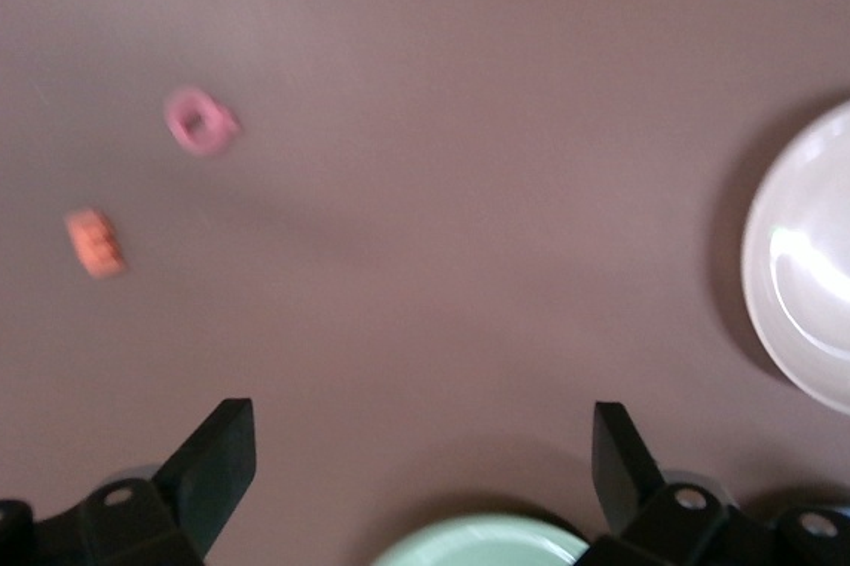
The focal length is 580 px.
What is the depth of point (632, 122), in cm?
35.6
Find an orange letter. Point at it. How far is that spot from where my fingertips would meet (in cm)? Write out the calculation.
Where the fingertips would meet: at (423, 433), depth ≈ 16.4 cm
Orange letter: at (94, 242), depth ≈ 35.8 cm
Forward = object depth - fingertip depth = 35.8 - 16.4 = 19.4 cm
Right of the fingertips ≈ -21.8 cm
Down from the fingertips ≈ -4.5 cm
Straight-line distance = √(forward² + right² + down²) = √(19.4² + (-21.8)² + (-4.5)²) = 29.5 cm
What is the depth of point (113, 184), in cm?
36.1
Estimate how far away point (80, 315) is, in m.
0.37
